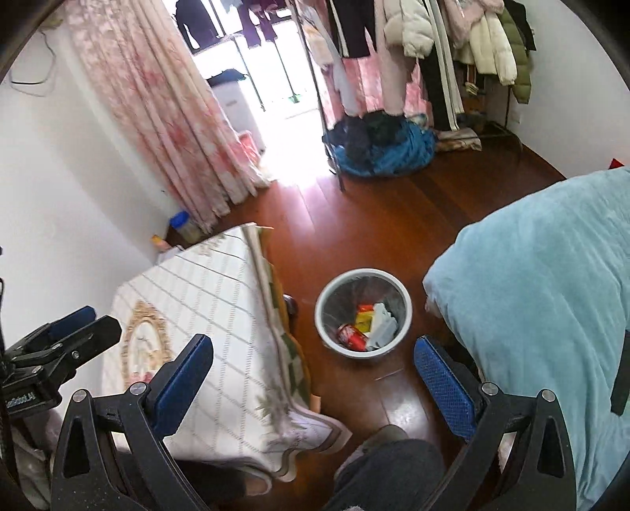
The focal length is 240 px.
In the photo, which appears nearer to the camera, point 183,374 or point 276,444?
point 183,374

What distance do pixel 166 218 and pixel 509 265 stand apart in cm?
185.3

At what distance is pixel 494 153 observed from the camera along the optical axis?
1180 mm

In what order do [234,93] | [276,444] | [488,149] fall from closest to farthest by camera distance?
1. [276,444]
2. [488,149]
3. [234,93]

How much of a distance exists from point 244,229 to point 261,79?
2398 mm

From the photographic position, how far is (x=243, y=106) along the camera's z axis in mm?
1519

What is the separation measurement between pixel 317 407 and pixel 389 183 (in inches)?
44.34

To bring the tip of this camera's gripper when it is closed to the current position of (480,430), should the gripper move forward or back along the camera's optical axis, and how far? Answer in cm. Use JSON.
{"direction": "back", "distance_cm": 8.2}

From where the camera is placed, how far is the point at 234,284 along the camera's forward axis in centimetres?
53.1

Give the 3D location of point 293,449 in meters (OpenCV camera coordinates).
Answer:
(-0.038, 0.344, 0.367)

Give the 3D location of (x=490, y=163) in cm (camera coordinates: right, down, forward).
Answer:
(111.9, -65.9, 113.6)

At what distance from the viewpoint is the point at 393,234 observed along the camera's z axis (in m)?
1.029

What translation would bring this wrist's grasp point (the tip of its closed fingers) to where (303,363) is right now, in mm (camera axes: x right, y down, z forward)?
(-33, 249, 561)

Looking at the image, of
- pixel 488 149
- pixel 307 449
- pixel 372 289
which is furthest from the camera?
pixel 488 149

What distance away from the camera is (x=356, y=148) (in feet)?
3.628

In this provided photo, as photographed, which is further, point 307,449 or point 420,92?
point 420,92

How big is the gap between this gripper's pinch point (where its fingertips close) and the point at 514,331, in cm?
29.5

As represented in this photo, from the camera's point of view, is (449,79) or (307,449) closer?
(307,449)

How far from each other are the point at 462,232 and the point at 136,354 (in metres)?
0.795

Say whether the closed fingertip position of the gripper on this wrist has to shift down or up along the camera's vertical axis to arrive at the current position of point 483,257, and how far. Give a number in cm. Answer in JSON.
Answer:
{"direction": "up", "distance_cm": 5.3}

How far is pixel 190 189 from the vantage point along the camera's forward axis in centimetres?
117.8

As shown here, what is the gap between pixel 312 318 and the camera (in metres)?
0.912

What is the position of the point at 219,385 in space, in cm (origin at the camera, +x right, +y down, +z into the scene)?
(-17.8, 22.2, 39.8)

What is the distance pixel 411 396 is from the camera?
654mm

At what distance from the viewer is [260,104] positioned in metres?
2.240

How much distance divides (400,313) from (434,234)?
0.530m

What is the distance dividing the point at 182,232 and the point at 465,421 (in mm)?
1551
